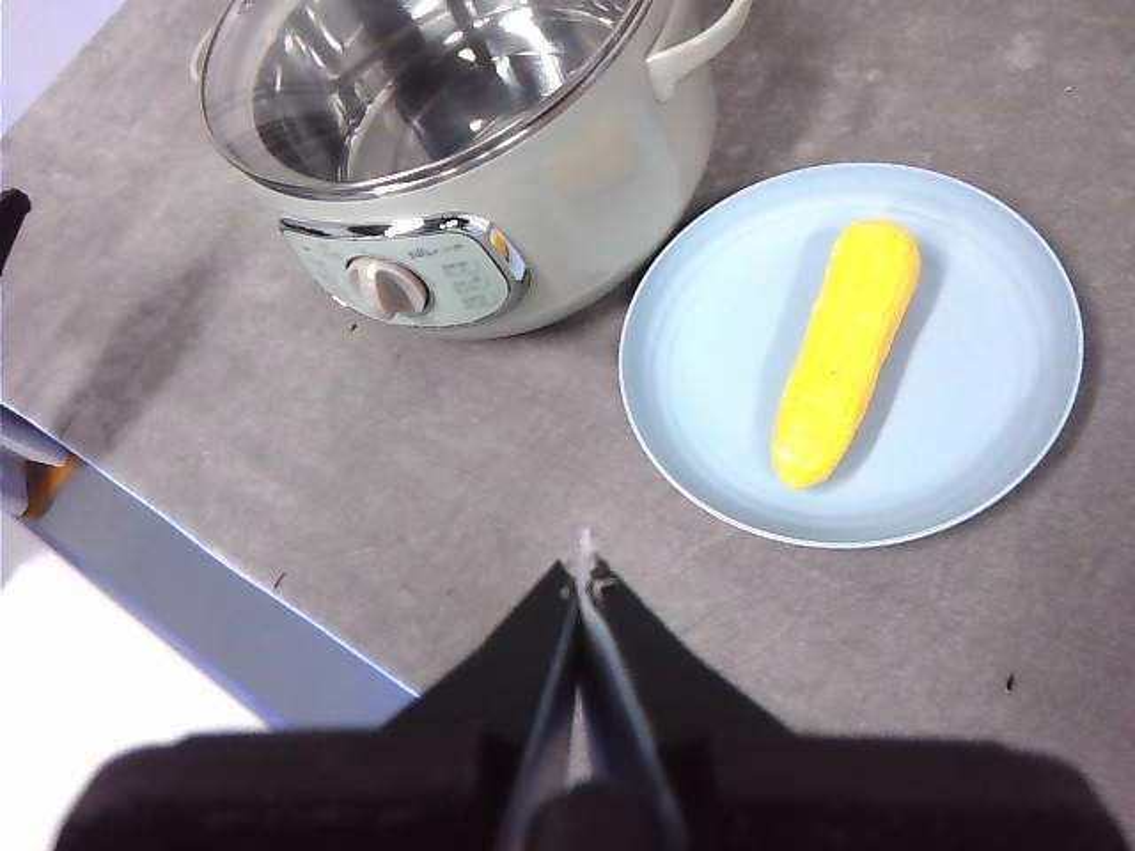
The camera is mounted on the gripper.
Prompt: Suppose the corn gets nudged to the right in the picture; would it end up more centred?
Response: no

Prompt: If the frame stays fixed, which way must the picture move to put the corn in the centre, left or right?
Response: left

